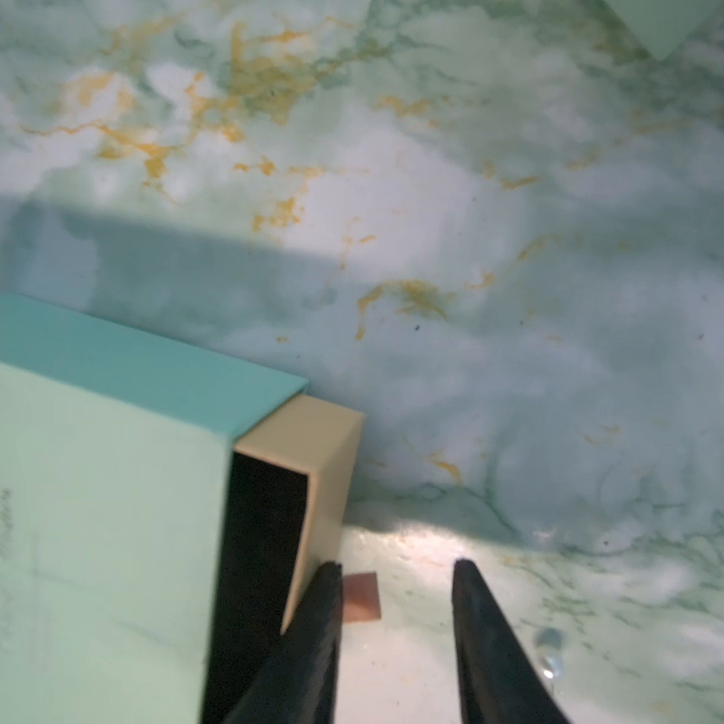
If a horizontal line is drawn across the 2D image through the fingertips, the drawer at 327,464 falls above it.
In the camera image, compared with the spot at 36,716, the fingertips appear higher.
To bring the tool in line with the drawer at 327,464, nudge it left.
